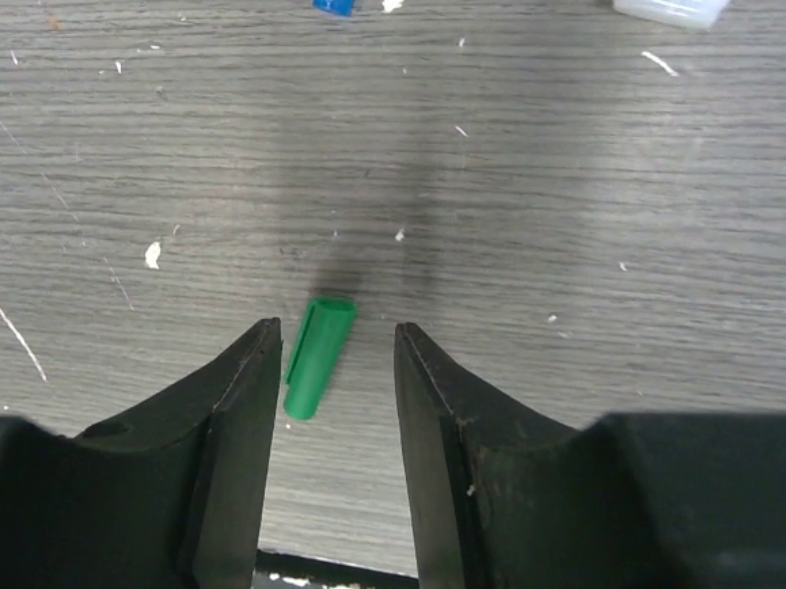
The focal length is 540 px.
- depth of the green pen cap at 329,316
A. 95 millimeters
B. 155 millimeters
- B
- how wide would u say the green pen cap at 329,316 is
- 14 millimeters
